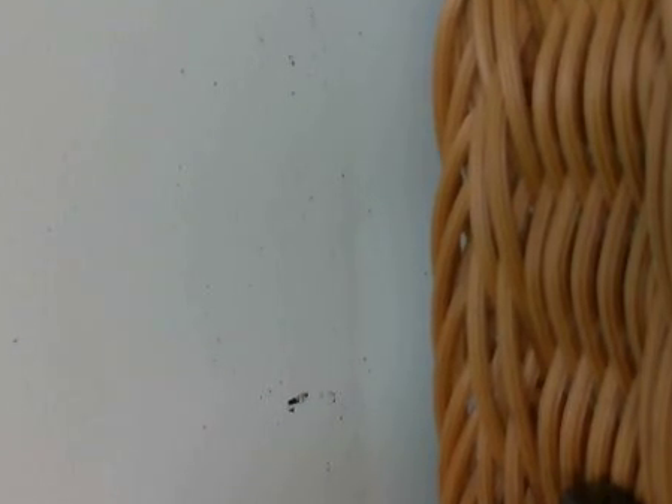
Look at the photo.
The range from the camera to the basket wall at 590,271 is 12.8 centimeters.
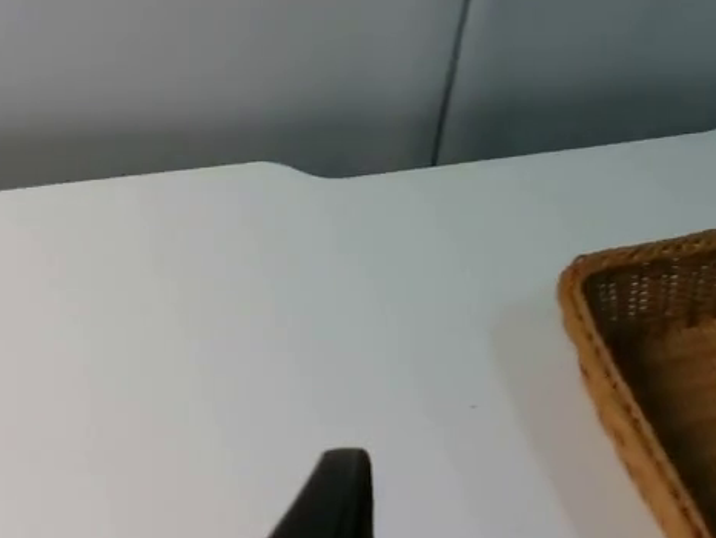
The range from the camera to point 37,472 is 53.3 centimeters.
